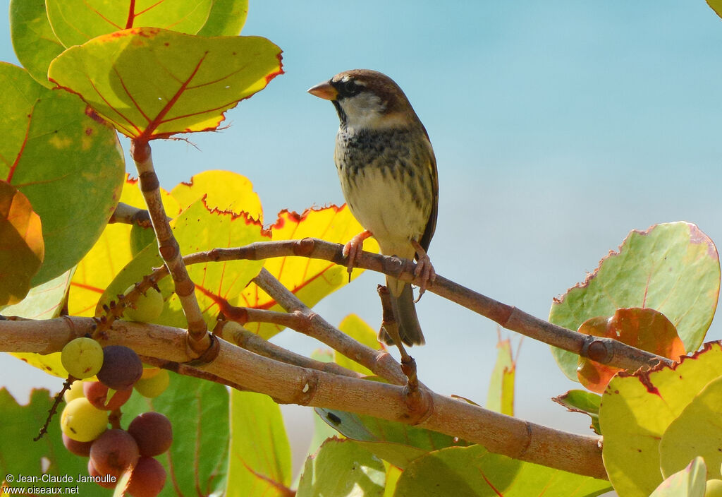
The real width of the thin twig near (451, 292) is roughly 1.0 cm.
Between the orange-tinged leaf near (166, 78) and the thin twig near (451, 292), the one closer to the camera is the orange-tinged leaf.
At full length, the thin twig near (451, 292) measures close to 26.1 cm.
